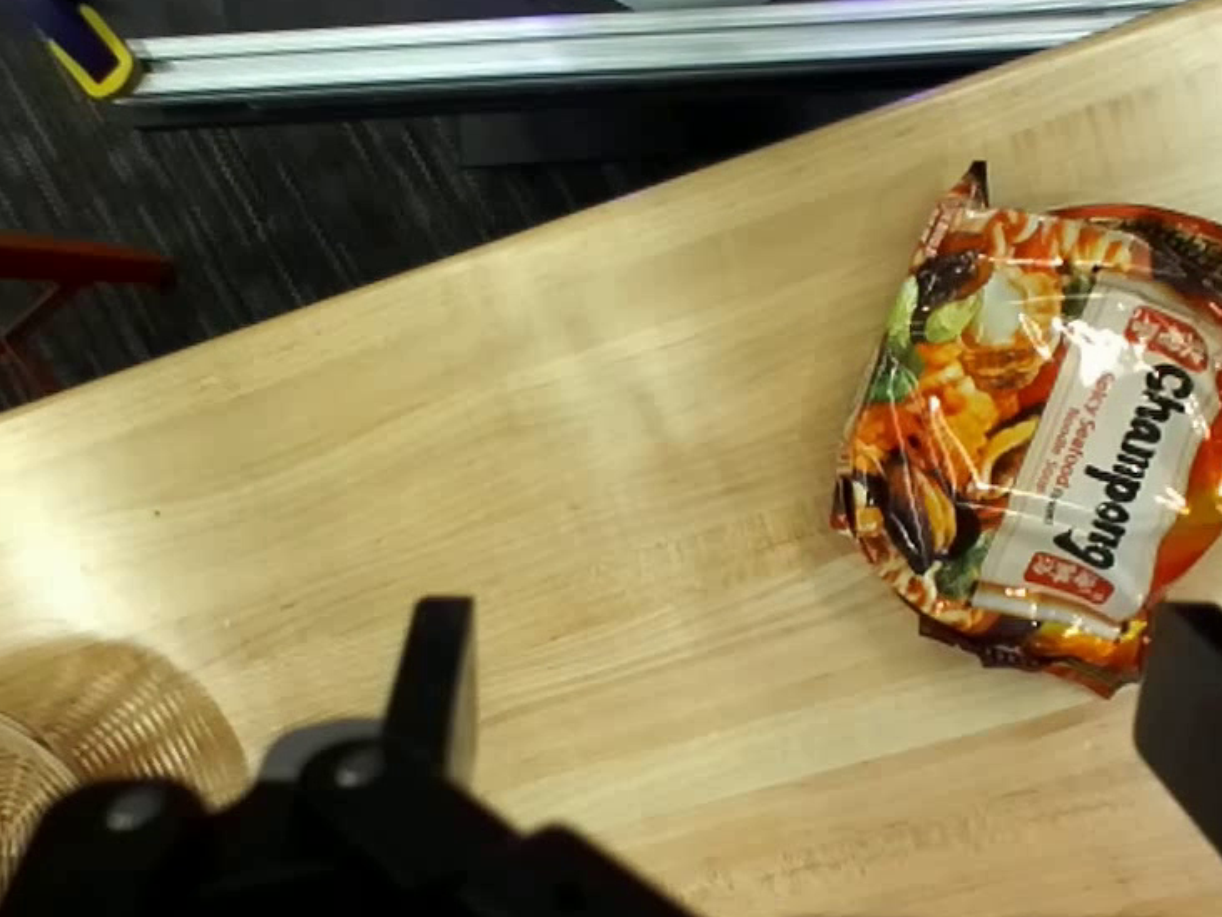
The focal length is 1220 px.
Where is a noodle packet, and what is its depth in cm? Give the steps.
Pixel: (1089, 328)
Endpoints: (973, 652), (1137, 205)
Size in pixels = sqrt((1137 - 973)**2 + (652 - 205)**2) = 476 px
Actual size ~ 16.2 cm
Depth = focal length * actual size / size in pixels = 1220 * 16.2 / 476 = 41.5 cm
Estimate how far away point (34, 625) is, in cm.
51.4
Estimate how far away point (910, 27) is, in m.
0.518
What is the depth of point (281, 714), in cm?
50.3
